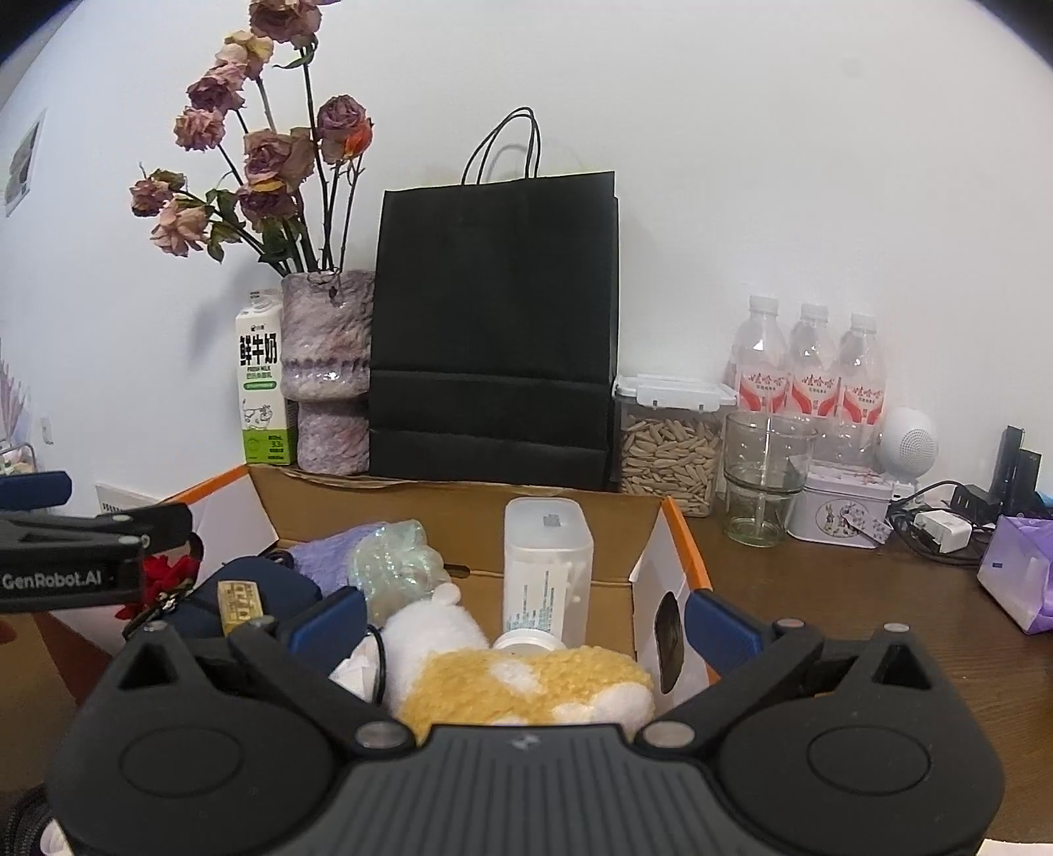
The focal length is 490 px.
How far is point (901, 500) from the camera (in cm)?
43.3
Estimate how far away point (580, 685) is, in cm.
17.2
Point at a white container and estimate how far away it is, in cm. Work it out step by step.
Pixel: (546, 533)
Edges: (504, 570), (591, 573)
Apparent span = √((591 − 504)² + (573 − 570)²) = 87 px
Real span ≈ 4.0 cm
Distance from the camera = focal length × real span ÷ apparent span = 490 × 4.0 ÷ 87 = 22.5 cm
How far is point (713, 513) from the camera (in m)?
0.47
